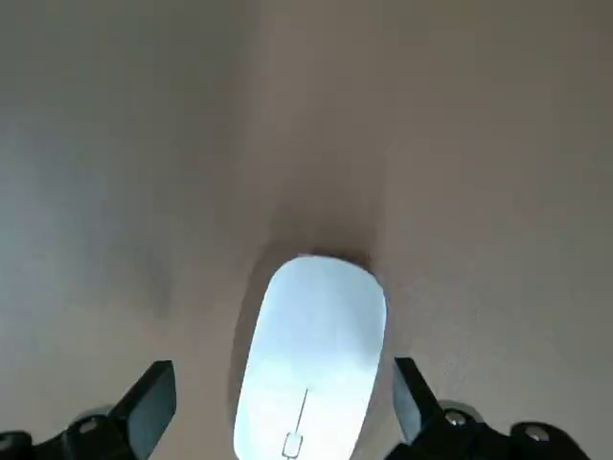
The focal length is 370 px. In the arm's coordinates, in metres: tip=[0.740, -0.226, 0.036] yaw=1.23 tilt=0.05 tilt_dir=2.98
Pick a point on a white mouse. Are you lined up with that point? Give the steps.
White mouse: pixel (309, 354)
Where the gripper would land: (288, 356)
Error right in the picture ≈ 0.010 m
Error up in the picture ≈ 0.001 m
Picture right, in the arm's axes = (cos(yaw), sin(yaw)) = (cos(1.23), sin(1.23)) = (0.334, 0.942)
Picture up, in the arm's axes = (-sin(yaw), cos(yaw)) = (-0.942, 0.334)
Move = error right * picture right + error up * picture up = 0.010 * (0.334, 0.942) + 0.001 * (-0.942, 0.334) = (0.002, 0.010) m
New position = tip + move = (0.740, -0.226) + (0.002, 0.010) = (0.742, -0.216) m
Distance to move = sqrt(0.002^2 + 0.010^2) = 0.010 m
Lined up (within 0.02 m)? 0.010 < 0.02, so yes
